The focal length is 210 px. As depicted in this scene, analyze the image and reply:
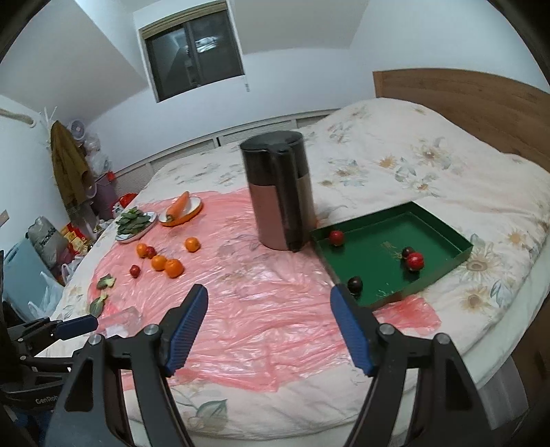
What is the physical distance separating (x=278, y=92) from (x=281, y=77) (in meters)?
0.17

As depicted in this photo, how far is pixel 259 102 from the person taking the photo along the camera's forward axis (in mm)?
1800

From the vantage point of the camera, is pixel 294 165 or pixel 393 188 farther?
pixel 393 188

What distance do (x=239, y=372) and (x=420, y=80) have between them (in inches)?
67.11

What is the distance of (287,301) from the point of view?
0.33 meters

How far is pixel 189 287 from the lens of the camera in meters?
0.40

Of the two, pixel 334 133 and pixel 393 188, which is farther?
pixel 334 133

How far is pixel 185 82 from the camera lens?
1623 millimetres

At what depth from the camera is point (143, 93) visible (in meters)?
1.52

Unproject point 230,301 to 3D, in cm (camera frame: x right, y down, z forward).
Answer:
(-6.7, 12.4, 35.1)

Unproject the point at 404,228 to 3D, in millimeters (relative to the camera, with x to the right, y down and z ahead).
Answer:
(314, -6, 420)

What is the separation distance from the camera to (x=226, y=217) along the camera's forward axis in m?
0.60

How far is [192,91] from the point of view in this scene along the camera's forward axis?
1641mm

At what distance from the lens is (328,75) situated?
1669 mm

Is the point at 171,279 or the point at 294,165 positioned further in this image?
the point at 171,279

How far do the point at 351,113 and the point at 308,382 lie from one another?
125.2 cm

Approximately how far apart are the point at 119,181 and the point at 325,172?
2.35 metres

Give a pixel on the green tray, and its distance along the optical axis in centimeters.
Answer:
(443, 272), 27.3 centimeters
